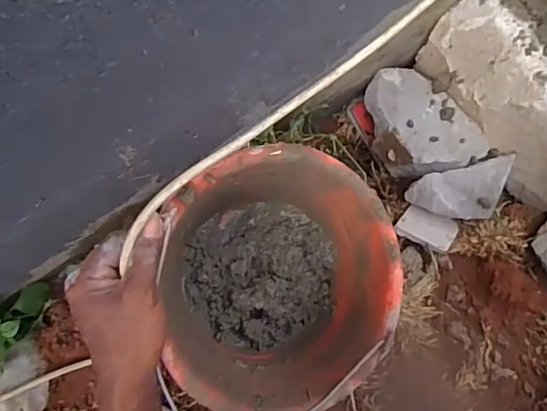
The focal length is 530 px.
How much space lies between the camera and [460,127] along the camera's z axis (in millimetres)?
710

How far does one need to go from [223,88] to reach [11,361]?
40.8 centimetres

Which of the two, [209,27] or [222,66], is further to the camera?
[222,66]

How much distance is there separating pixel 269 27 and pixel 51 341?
45.5cm

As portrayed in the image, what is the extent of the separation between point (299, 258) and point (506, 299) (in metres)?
0.29

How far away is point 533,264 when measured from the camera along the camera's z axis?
0.72m

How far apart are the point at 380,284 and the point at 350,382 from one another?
3.88 inches

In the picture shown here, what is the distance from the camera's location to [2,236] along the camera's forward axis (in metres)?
0.48

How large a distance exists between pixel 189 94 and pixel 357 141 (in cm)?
41.0

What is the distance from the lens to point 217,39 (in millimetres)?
394

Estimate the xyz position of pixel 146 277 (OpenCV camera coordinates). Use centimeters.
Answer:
(-9.8, 5.7, 42.4)

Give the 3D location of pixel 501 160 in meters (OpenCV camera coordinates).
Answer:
(0.307, -0.061, 0.682)

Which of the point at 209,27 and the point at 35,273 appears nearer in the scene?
the point at 209,27

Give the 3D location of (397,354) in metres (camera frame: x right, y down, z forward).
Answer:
(0.156, 0.186, 0.639)

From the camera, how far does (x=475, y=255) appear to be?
0.71 metres

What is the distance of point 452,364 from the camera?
25.72 inches

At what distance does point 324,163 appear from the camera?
1.624 feet

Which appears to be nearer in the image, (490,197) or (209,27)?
(209,27)

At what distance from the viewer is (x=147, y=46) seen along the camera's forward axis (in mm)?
348

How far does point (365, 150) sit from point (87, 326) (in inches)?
20.62

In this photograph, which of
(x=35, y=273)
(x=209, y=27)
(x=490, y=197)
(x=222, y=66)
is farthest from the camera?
(x=490, y=197)

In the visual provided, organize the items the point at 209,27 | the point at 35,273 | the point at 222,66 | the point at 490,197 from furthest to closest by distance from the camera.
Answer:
the point at 490,197 → the point at 35,273 → the point at 222,66 → the point at 209,27

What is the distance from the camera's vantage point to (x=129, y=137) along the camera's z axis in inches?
17.77
